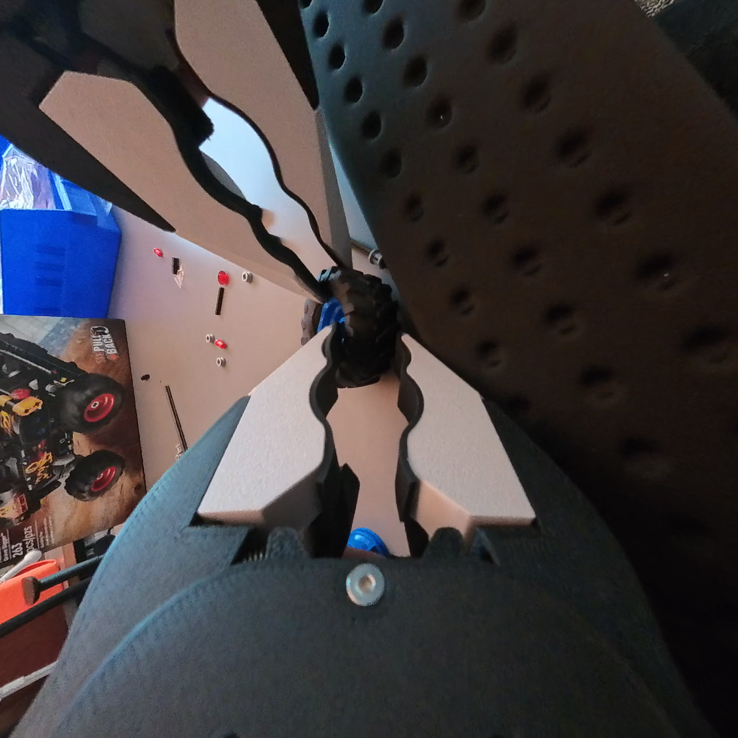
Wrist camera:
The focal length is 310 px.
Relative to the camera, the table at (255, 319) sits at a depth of 230mm.
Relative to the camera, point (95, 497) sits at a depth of 370mm.
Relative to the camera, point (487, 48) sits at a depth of 102mm.
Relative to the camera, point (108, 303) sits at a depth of 453mm.
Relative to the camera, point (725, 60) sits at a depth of 164mm.
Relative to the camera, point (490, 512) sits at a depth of 63mm.
